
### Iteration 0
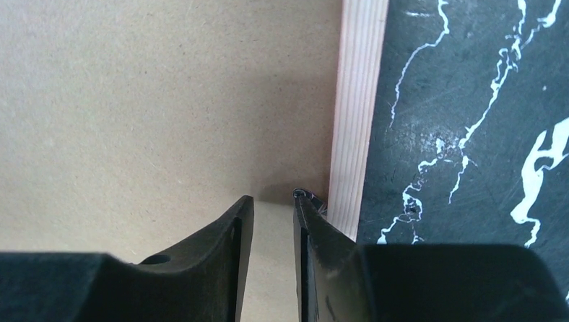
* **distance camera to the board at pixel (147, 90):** 14.7 cm.
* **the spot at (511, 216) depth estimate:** 14.2 cm.

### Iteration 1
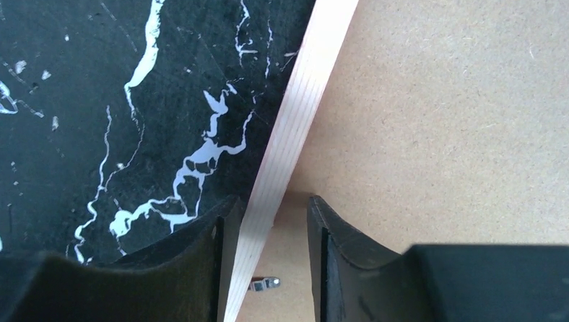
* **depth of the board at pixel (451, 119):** 13.4 cm.

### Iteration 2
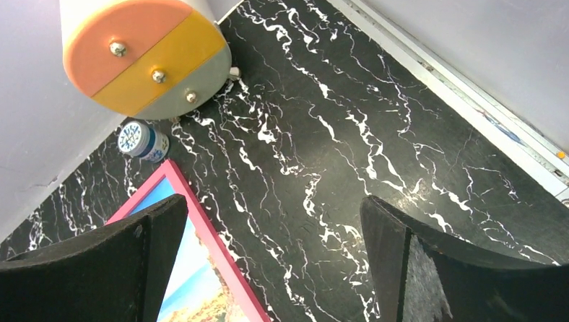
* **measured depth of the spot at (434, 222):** 40.4 cm.
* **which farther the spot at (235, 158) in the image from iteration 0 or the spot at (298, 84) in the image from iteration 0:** The spot at (235, 158) in the image from iteration 0.
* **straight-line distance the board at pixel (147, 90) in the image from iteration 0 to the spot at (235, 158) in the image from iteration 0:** 5.2 cm.
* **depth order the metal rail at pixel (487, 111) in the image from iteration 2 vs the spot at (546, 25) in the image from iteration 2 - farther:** The metal rail at pixel (487, 111) in the image from iteration 2.
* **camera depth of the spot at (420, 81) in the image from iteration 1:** 12.8 cm.
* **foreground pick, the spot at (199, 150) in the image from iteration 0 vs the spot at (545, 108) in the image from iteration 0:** The spot at (545, 108) in the image from iteration 0.
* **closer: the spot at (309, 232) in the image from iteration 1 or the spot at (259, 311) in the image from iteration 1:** The spot at (309, 232) in the image from iteration 1.
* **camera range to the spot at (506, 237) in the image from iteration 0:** 14.7 cm.
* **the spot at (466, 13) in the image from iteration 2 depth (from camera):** 35.7 cm.
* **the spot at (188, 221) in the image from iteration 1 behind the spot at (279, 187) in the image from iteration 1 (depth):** 3.3 cm.
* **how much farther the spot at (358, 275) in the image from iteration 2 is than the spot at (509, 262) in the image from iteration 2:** 35.8 cm.
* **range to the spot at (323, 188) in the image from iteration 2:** 47.9 cm.
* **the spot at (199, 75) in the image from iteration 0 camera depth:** 13.9 cm.
